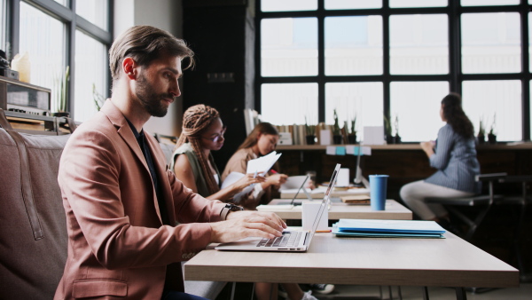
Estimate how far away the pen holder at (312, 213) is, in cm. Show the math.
Edge pixels: (316, 200), (316, 231)
Real size ≈ 9.6 cm
Apparent size = 231 − 200 = 31 px
Focal length ≈ 470 px
Depth = focal length × real size ÷ apparent size = 470 × 9.6 ÷ 31 = 145.5 cm
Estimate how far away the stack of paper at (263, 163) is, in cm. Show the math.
Edge pixels: (246, 168), (281, 154)
Real size ≈ 18.1 cm
Apparent size = √((281 − 246)² + (168 − 154)²) = 38 px
Depth = focal length × real size ÷ apparent size = 470 × 18.1 ÷ 38 = 223.9 cm
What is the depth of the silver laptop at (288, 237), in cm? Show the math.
Edge pixels: (215, 249), (340, 164)
Real size ≈ 39.4 cm
Apparent size = √((340 − 215)² + (249 − 164)²) = 151 px
Depth = focal length × real size ÷ apparent size = 470 × 39.4 ÷ 151 = 122.6 cm
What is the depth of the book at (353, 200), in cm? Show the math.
Edge pixels: (341, 199), (370, 199)
Real size ≈ 14.7 cm
Apparent size = 370 − 341 = 29 px
Depth = focal length × real size ÷ apparent size = 470 × 14.7 ÷ 29 = 238.2 cm
